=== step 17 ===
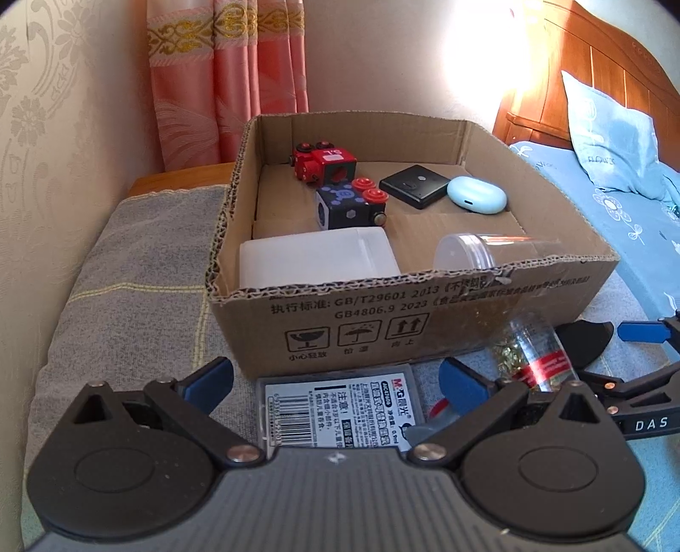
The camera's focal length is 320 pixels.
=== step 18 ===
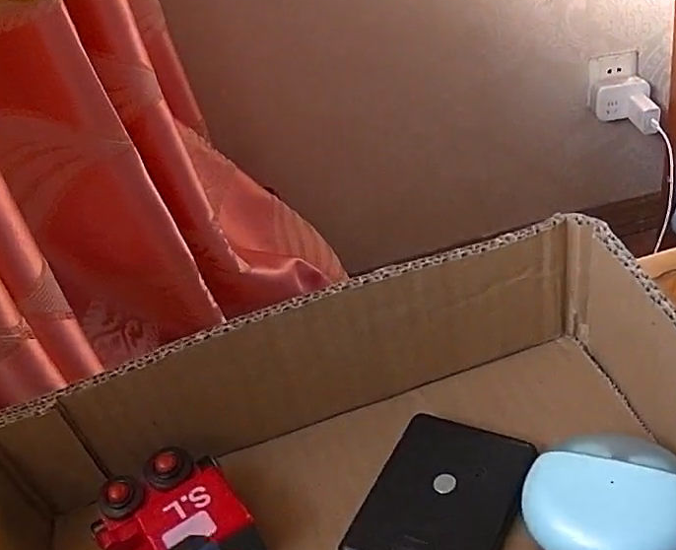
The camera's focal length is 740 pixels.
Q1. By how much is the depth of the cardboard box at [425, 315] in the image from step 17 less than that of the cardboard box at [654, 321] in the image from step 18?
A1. 0.085 m

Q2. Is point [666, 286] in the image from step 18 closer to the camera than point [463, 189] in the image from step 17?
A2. no

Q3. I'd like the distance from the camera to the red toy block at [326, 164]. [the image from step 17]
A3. around 0.268 m

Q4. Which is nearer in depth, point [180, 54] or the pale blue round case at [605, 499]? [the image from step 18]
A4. the pale blue round case at [605, 499]

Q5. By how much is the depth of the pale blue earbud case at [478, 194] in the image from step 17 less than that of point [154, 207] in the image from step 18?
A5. 0.328 m

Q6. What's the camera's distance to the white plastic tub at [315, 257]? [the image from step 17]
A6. around 0.165 m

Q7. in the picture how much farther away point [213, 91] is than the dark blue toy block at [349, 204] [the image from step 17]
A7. around 0.149 m

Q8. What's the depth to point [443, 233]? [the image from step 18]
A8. around 1.122 m

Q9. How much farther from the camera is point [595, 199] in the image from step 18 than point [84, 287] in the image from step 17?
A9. 0.956 m

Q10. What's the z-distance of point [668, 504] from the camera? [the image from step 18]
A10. around 0.205 m

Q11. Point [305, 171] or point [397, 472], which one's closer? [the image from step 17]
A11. point [397, 472]

